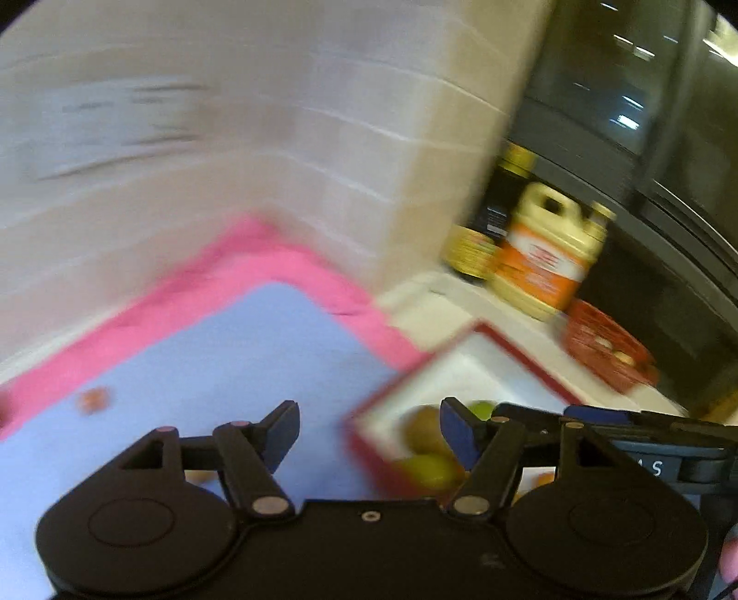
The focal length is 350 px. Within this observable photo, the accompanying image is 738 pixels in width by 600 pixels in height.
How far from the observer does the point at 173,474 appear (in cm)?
6.2

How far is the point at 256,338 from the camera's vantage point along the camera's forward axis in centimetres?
39.1

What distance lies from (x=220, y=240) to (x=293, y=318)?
0.15 m

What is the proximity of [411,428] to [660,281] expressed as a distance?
1.744 ft

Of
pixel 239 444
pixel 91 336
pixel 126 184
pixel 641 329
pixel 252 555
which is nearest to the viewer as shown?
pixel 252 555

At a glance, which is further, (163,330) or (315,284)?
(315,284)

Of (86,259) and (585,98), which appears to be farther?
(585,98)

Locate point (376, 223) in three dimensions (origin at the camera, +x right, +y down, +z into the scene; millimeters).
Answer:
(6, -114, 391)

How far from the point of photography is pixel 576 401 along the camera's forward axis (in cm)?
34.1

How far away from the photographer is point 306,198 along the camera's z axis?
0.44 meters

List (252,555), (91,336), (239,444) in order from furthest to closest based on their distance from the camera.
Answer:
1. (91,336)
2. (239,444)
3. (252,555)

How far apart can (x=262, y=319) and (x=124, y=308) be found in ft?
0.59

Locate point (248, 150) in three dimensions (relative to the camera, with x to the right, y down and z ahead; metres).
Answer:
(-0.157, -0.217, 0.381)

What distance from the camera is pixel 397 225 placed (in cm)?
41.2

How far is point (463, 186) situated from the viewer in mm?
494

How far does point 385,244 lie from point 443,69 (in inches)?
8.75

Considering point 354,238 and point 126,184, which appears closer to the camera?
point 126,184

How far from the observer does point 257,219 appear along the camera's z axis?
45.0cm

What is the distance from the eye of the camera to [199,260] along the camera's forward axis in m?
0.41

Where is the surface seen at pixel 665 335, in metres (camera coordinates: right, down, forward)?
(0.567, 0.029, 0.484)

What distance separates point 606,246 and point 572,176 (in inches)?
5.50

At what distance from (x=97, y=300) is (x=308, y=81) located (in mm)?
375

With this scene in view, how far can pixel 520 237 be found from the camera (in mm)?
532
